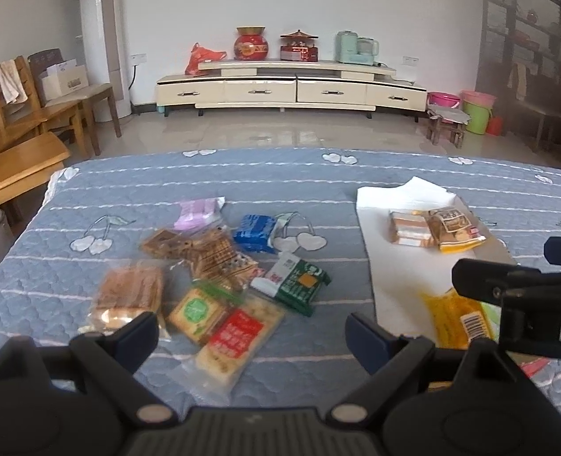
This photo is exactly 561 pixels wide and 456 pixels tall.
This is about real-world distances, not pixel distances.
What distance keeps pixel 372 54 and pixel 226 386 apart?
262.8cm

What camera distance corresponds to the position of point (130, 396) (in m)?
0.061

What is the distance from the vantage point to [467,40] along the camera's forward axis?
2203 mm

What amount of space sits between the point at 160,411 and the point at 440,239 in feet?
1.188

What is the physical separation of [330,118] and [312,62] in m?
0.450

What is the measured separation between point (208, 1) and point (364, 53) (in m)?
1.255

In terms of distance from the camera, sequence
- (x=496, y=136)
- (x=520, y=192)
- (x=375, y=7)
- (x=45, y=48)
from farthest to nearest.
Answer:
(x=496, y=136) → (x=375, y=7) → (x=45, y=48) → (x=520, y=192)

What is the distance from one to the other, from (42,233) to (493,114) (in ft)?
10.586

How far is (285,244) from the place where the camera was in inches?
14.74

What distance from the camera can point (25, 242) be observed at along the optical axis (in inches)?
14.04

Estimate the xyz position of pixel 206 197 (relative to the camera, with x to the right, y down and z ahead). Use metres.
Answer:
(-0.103, -0.043, 0.459)

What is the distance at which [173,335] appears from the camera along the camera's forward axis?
0.263 metres

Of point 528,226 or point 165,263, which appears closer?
point 165,263

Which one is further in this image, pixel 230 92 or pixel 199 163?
pixel 230 92

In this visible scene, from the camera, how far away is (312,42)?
221.8 cm

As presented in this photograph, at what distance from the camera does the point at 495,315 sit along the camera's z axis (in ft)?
0.789

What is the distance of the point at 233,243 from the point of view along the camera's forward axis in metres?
0.325

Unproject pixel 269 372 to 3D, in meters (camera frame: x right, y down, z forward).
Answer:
(-0.007, 0.111, 0.239)

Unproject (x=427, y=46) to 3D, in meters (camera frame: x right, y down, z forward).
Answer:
(1.250, -1.505, 2.264)

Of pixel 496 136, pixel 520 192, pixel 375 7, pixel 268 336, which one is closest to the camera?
pixel 268 336

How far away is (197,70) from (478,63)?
243.3 centimetres

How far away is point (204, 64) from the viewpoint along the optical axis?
223.1 centimetres
